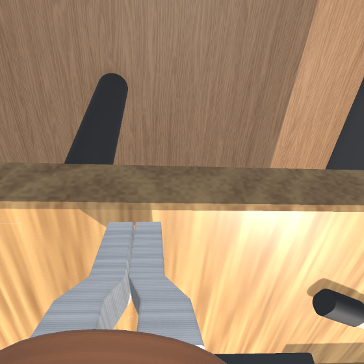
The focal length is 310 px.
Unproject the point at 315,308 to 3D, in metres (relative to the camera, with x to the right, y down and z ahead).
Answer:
(0.069, 0.066, 0.163)

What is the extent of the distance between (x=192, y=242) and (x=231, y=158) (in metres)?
1.016

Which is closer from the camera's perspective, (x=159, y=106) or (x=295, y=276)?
(x=295, y=276)

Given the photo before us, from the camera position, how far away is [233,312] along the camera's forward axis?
0.569 feet

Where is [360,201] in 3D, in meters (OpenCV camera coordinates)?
(0.076, 0.008, 0.134)

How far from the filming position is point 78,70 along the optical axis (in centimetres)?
91.1

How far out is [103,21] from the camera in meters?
0.838

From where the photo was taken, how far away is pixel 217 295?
0.162 metres

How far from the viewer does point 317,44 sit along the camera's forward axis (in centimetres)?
90.6

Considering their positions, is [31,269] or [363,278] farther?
[363,278]

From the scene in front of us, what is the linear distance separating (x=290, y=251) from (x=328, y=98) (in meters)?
1.010

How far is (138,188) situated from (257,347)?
5.59 inches

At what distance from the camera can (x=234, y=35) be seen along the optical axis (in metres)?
0.879

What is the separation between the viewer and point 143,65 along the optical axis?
0.913 m

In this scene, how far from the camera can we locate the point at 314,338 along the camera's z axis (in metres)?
0.198

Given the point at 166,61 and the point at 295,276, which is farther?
the point at 166,61

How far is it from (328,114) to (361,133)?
12.1cm
